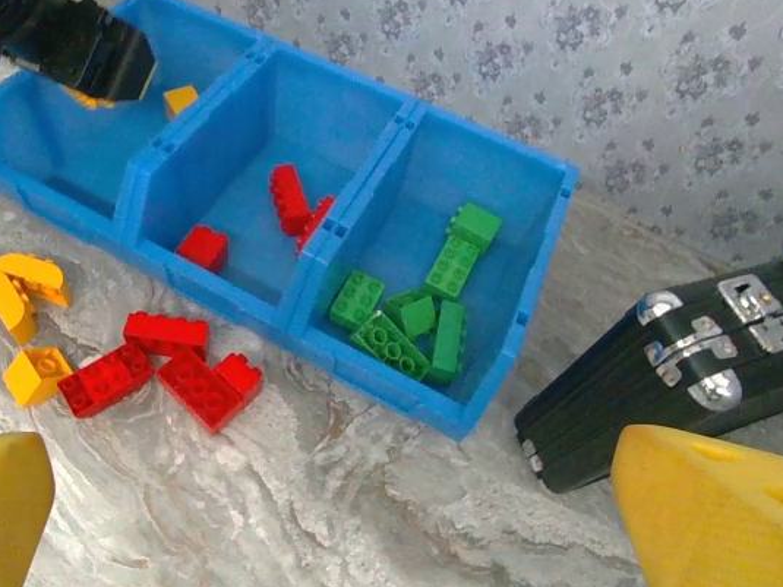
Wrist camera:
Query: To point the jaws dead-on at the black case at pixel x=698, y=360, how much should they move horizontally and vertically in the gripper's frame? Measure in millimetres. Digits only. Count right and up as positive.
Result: [178, -97]
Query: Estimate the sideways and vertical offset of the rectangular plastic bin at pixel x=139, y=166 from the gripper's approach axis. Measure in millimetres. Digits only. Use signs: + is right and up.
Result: [-143, -62]
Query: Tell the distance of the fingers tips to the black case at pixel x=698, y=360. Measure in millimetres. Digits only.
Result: 254
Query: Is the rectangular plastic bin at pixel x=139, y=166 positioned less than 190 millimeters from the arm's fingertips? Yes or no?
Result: No.
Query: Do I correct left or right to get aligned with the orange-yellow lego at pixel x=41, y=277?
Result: left
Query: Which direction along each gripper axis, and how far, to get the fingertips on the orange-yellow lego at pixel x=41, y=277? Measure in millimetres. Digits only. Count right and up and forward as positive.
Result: [-232, -152, 336]
